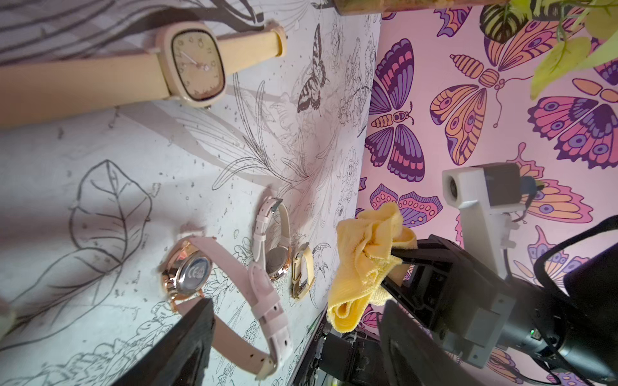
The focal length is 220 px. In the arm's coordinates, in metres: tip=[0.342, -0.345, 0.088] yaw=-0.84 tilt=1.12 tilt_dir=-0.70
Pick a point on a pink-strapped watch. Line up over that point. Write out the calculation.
Pink-strapped watch: pixel (191, 272)
Going straight down, the gripper lands at: (275, 301)
Offset right in the image ≈ -0.001 m
Offset up in the image ≈ -0.004 m
Image right, in the arm's axes = (cos(yaw), sin(yaw)) = (cos(-0.84), sin(-0.84)) = (0.667, -0.745)
Image up, in the arm's axes = (-sin(yaw), cos(yaw)) = (0.745, 0.667)
Move = offset right · image right + offset up · image up = -0.001 · (0.667, -0.745) + (-0.004) · (0.745, 0.667) = (-0.004, -0.002) m
Goal = tip + move = (0.342, -0.345) + (-0.004, -0.002) = (0.338, -0.347) m
Length of the move = √((-0.004)² + (-0.002)²) = 0.004 m
Lined up before the move (within 0.02 m)? 0.004 < 0.02, so yes
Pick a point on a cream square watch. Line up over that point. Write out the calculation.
Cream square watch: pixel (197, 63)
Going straight down, the gripper lands at: (275, 301)
Offset right in the image ≈ 0.019 m (measured in the arm's xy plane; from this camera angle, the point appears left of the landing spot)
Offset up in the image ≈ 0.098 m
Image right, in the arm's axes = (cos(yaw), sin(yaw)) = (cos(-0.84), sin(-0.84)) = (0.667, -0.745)
Image up, in the arm's axes = (-sin(yaw), cos(yaw)) = (0.745, 0.667)
Move = offset right · image right + offset up · image up = 0.019 · (0.667, -0.745) + 0.098 · (0.745, 0.667) = (0.086, 0.051) m
Goal = tip + move = (0.342, -0.345) + (0.086, 0.051) = (0.428, -0.294) m
Length of the move = √(0.086² + 0.051²) = 0.100 m
Lined up before the move (within 0.02 m)? 0.100 ≥ 0.02, so no
